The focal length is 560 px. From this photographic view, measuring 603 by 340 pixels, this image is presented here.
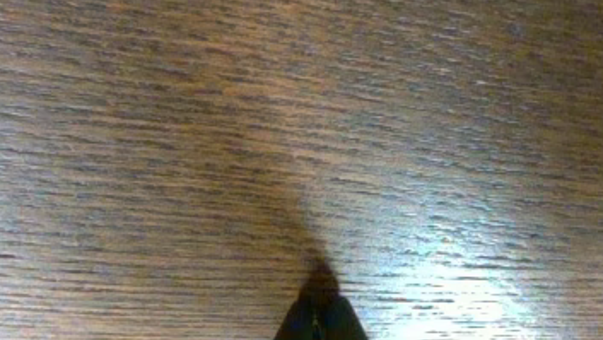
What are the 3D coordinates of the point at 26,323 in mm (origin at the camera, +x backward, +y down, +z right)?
(-93, 25, -44)

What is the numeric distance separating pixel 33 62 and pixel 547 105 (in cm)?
7.6

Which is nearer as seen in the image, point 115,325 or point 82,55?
point 82,55

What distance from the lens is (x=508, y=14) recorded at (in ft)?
0.26

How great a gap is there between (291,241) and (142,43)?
1.52 inches

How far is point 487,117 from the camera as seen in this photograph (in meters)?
0.09

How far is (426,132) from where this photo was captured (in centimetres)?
8.5

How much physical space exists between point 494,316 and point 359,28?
0.06 meters

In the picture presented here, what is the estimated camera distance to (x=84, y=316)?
0.09 metres

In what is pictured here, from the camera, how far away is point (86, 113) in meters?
0.08

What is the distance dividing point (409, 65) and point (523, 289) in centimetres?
5.0

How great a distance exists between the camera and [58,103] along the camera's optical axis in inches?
3.05

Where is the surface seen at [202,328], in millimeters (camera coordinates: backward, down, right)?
(-98, 27, -17)

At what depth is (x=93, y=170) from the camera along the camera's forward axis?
0.270ft

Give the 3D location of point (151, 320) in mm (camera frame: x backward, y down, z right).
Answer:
(-95, 25, -25)

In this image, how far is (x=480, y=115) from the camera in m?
0.09

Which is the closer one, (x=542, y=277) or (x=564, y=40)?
(x=564, y=40)

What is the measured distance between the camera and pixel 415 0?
0.250ft

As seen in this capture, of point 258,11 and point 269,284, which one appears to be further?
point 269,284

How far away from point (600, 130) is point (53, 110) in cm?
8.4
